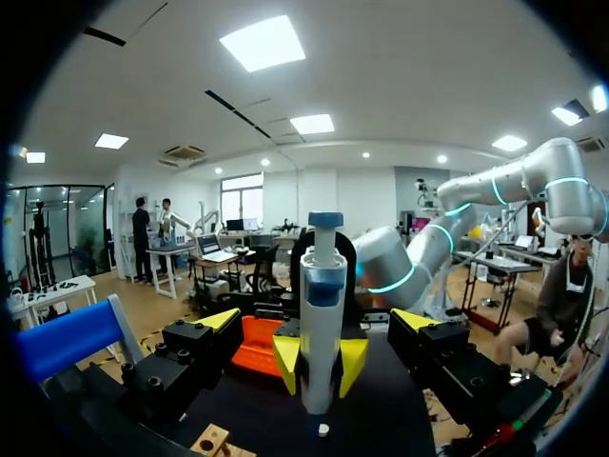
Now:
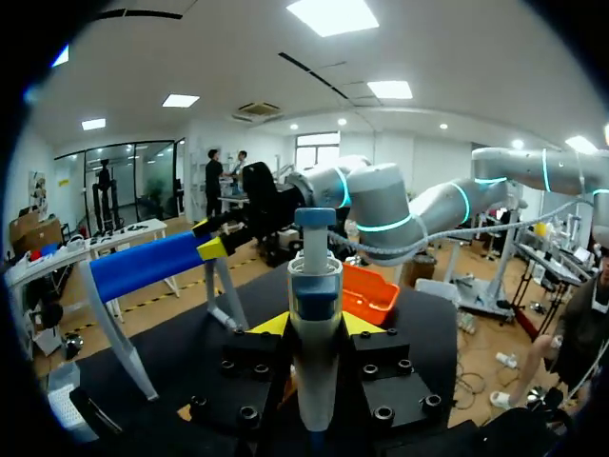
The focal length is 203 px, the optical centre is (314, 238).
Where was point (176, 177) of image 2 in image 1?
[106, 227]
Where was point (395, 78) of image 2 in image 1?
[318, 112]
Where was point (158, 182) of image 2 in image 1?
[90, 231]
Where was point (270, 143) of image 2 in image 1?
[195, 189]
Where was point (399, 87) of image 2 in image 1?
[321, 121]
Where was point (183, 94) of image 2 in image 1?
[114, 134]
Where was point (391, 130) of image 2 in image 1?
[314, 167]
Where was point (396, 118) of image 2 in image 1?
[318, 153]
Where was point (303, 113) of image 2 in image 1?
[227, 156]
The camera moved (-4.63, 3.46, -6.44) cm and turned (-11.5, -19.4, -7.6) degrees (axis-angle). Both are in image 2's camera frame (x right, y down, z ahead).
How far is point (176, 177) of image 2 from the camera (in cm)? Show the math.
In image 1: (106, 227)
Lens distortion: too large to triangulate
Depth by eye ≈ 465.2 cm
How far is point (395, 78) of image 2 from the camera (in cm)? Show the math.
In image 1: (318, 112)
Lens distortion: too large to triangulate
Depth by eye ≈ 195.0 cm
